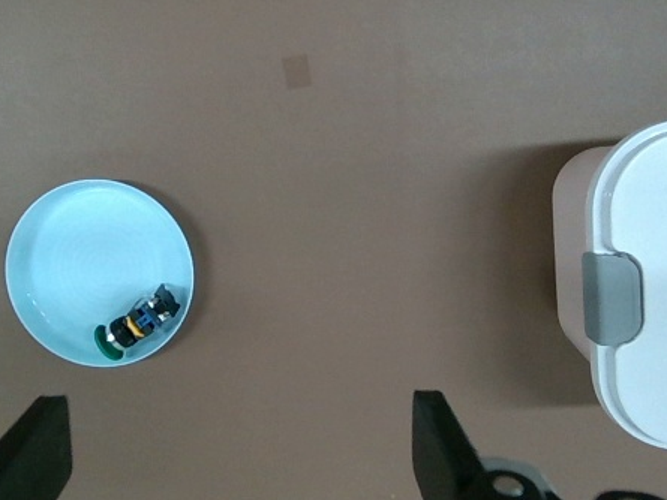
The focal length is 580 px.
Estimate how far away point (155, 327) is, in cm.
54.1
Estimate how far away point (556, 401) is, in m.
0.562
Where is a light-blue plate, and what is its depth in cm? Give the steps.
Location: (95, 246)
Edges: (6, 273), (192, 273)
Size in pixels = 192 − 6 = 186 px
Actual size ≈ 18.5 cm
Distance = focal length × actual size / size in pixels = 580 × 18.5 / 186 = 57.7 cm
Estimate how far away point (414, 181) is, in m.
0.551
